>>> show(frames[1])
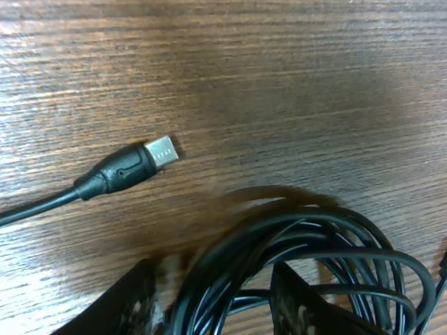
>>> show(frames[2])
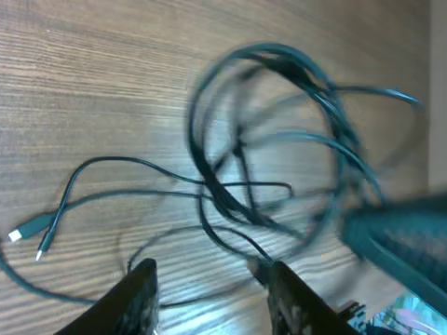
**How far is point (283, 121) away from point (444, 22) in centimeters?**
65.4 cm

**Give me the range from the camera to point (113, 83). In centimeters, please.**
28.0 cm

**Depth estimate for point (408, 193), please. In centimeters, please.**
73.4 cm

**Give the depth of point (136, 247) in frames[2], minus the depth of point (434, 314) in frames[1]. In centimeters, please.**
13.1 cm

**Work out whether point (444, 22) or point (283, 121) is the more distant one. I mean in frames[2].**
Point (444, 22)

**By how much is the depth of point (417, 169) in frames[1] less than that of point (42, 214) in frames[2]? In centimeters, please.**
11.4 cm

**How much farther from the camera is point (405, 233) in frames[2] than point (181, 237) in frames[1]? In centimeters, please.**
4.1 cm

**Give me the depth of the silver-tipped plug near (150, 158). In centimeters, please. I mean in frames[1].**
8.6 cm

